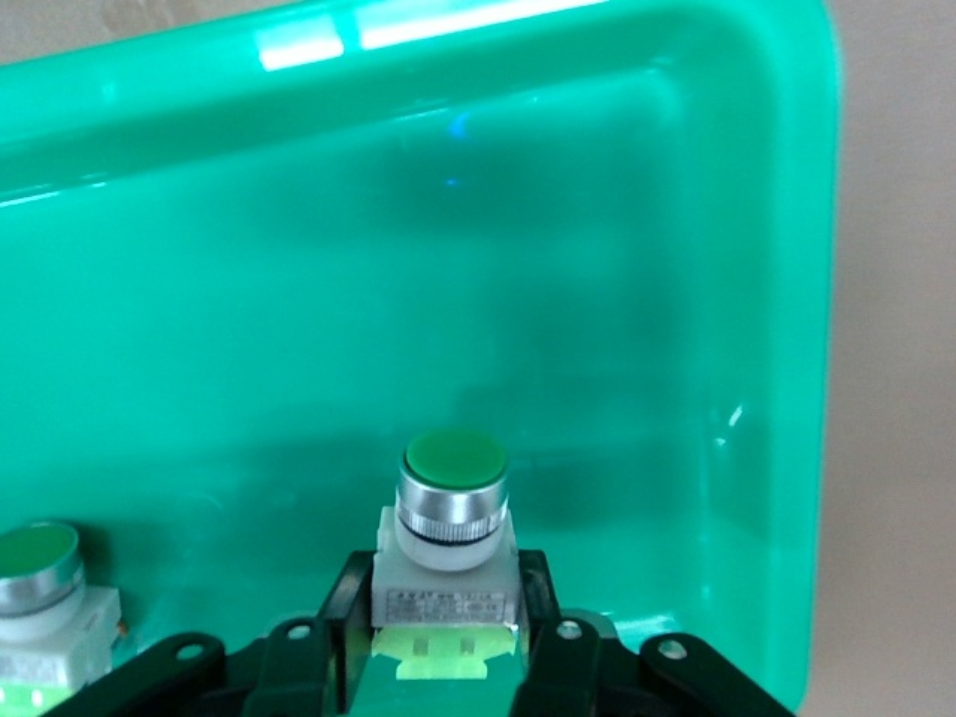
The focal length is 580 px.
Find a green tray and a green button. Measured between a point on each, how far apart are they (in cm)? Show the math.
Green tray: at (309, 235), depth ≈ 16.3 cm
Green button: at (453, 459), depth ≈ 14.0 cm
Difference across the image ≈ 7.3 cm
Depth difference = 16.3 − 14.0 = 2.3 cm
Total distance = √(difference across the image² + depth difference²) = √(7.3² + 2.3²) = 7.7 cm
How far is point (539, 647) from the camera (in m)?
0.111
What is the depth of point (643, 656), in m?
0.107
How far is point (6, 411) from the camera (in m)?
0.183
